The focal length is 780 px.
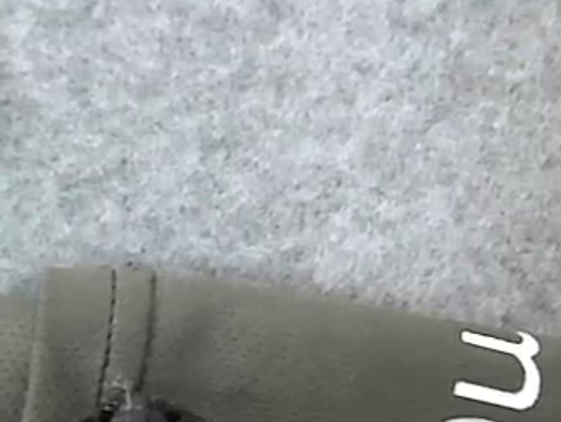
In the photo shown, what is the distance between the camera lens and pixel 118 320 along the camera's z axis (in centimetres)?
12.1

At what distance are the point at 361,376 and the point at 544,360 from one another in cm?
2.9

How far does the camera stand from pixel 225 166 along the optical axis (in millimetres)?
135

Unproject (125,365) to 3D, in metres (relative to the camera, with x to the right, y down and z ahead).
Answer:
(-0.024, 0.024, 0.121)

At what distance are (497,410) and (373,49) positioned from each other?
0.063 m

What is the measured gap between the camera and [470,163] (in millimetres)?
143

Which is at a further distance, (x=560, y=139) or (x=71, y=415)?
(x=560, y=139)

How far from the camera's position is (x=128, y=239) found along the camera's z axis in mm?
131

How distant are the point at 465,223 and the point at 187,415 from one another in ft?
0.197

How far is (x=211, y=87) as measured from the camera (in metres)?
0.136

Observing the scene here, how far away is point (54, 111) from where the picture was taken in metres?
0.130

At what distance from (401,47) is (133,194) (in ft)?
0.172

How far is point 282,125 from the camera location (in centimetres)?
13.8

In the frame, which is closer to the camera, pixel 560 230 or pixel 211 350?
pixel 211 350

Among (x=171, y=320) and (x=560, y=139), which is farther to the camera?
(x=560, y=139)

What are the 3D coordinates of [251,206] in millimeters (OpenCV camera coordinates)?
(-5, -1, 135)

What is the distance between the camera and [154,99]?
0.134m

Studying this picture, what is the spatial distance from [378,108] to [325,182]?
1.6 centimetres

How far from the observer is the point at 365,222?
0.139m

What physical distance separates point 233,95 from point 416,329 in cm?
4.9

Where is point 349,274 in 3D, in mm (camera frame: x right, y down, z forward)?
(12, 11, 138)
